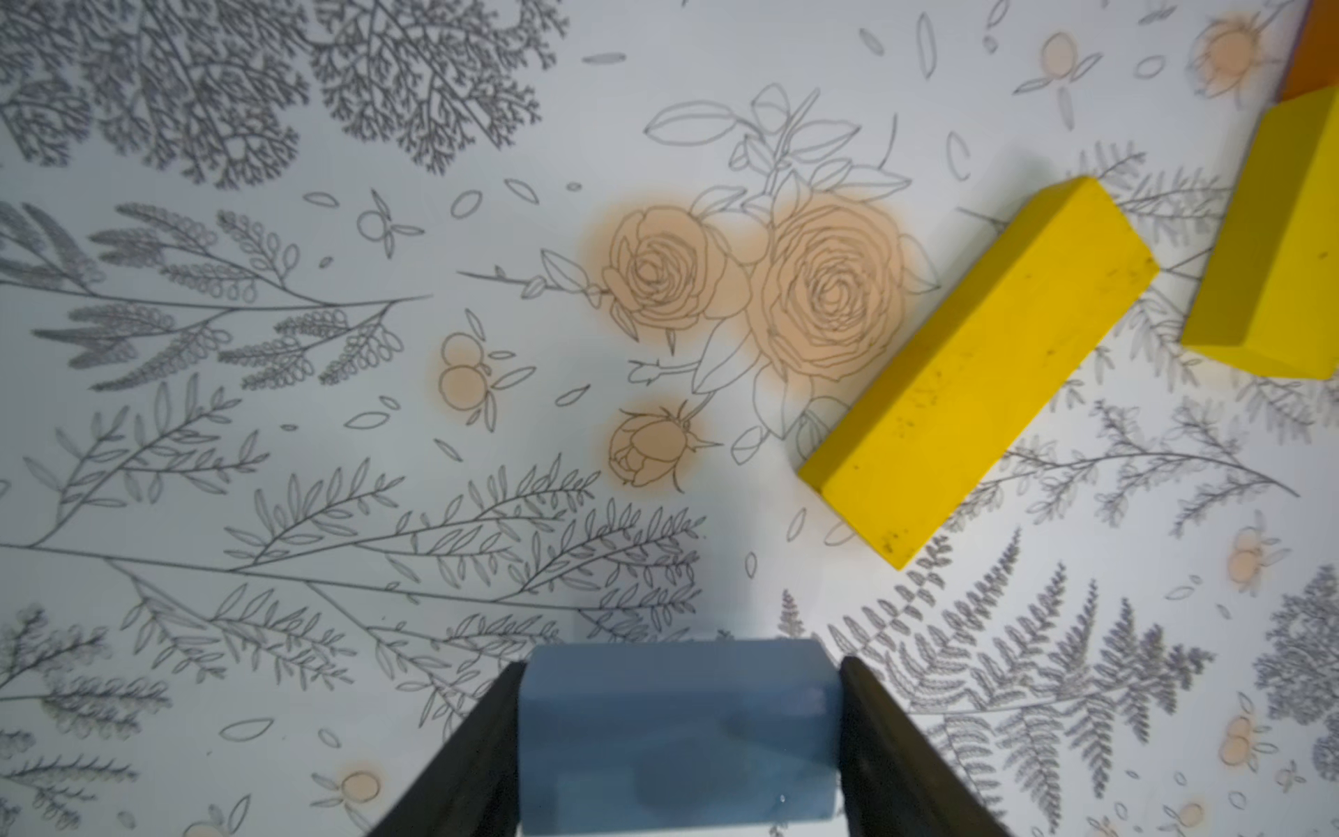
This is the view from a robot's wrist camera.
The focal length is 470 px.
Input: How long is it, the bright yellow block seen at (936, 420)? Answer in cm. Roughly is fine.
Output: Approximately 9 cm.
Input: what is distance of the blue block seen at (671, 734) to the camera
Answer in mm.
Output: Approximately 83 mm.
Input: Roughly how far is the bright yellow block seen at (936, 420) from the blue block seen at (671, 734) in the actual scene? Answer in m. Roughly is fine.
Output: Approximately 0.08 m.
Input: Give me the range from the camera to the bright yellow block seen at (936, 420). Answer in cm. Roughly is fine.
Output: Approximately 11 cm.
